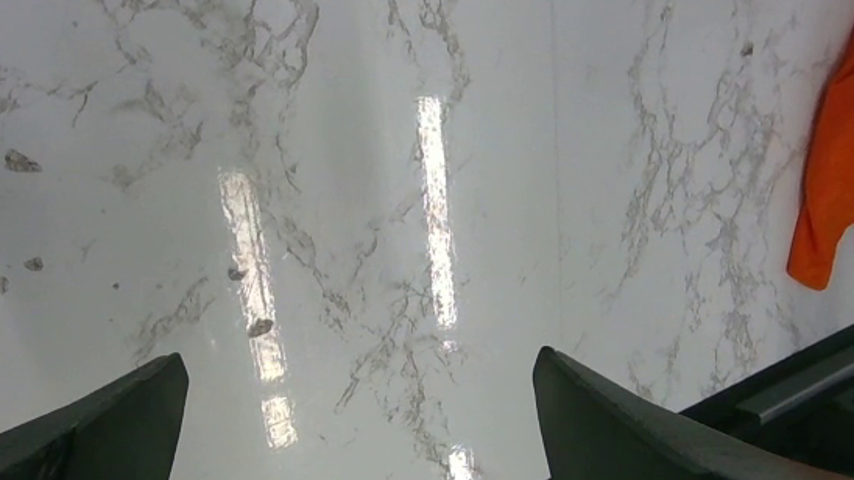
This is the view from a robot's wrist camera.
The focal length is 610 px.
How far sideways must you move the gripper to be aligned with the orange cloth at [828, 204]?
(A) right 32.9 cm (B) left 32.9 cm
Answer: (A) right 32.9 cm
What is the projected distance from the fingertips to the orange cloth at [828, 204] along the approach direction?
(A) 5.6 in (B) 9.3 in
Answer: (B) 9.3 in
